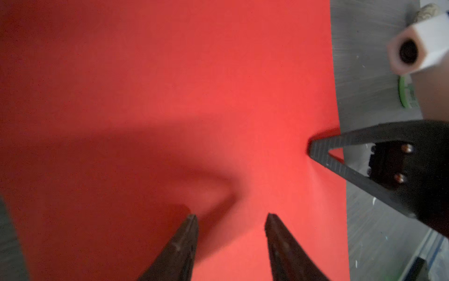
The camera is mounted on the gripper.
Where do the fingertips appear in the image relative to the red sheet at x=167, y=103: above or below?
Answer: below
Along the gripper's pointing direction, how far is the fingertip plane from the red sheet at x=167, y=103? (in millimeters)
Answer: 24 millimeters
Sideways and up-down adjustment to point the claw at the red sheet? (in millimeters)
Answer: 34 millimeters left; 63 millimeters up
